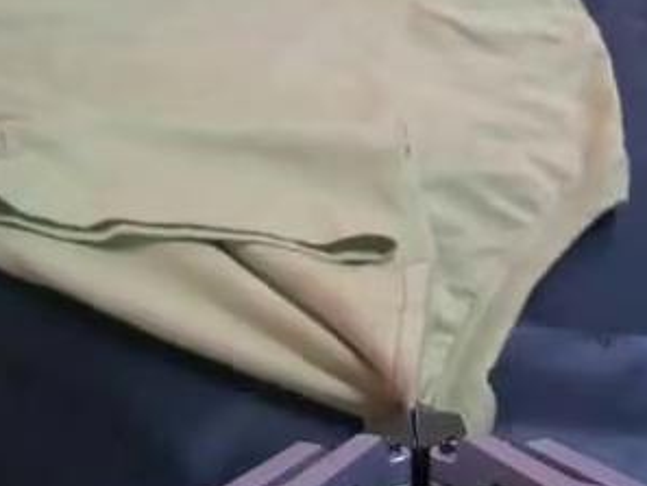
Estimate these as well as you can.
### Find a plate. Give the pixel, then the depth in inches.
I can't tell, because I don't see any plate.

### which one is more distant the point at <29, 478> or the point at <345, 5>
The point at <345, 5> is the farther one.

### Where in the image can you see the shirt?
<177, 101>

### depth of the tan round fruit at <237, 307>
I can't see the tan round fruit here.

